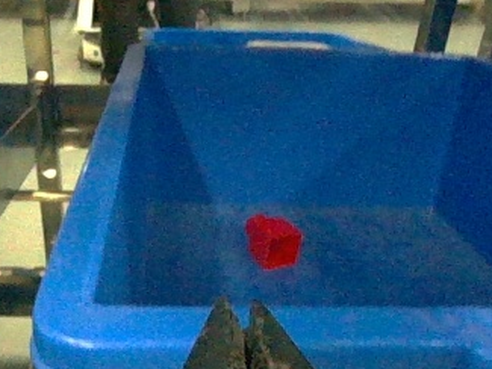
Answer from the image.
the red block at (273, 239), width ~50 mm
